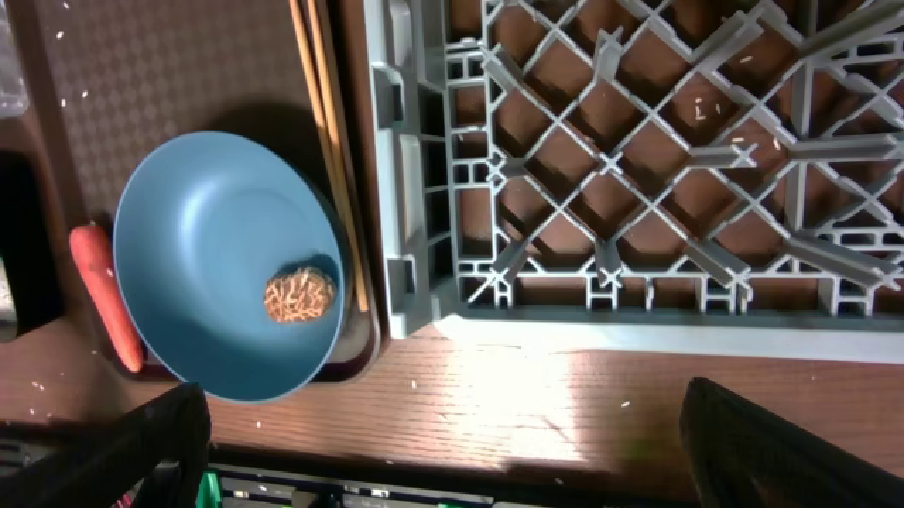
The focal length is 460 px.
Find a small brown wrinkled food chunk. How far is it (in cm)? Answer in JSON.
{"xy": [300, 294], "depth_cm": 34.1}
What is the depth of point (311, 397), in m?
0.39
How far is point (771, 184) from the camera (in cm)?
25.2
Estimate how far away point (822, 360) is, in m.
0.28
